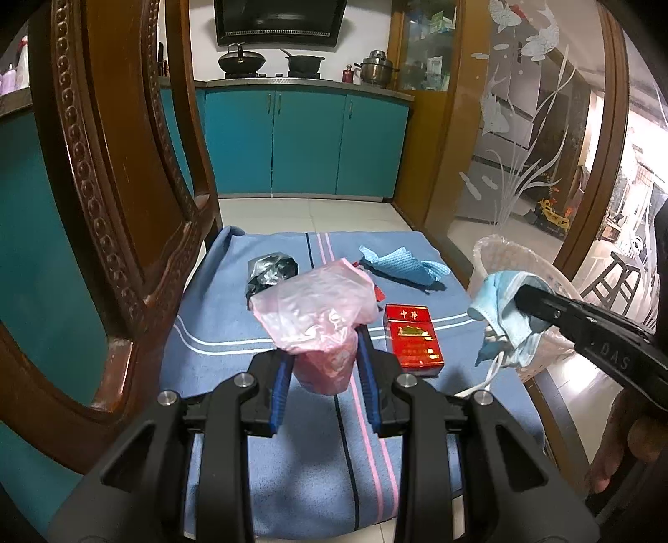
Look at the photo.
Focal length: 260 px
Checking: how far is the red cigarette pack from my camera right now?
around 10.4 inches
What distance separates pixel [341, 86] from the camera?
around 48.2 inches
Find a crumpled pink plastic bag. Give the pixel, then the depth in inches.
[317, 318], 4.1 inches
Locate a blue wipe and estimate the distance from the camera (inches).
[401, 267], 14.3 inches
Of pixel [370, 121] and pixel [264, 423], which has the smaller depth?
pixel [264, 423]
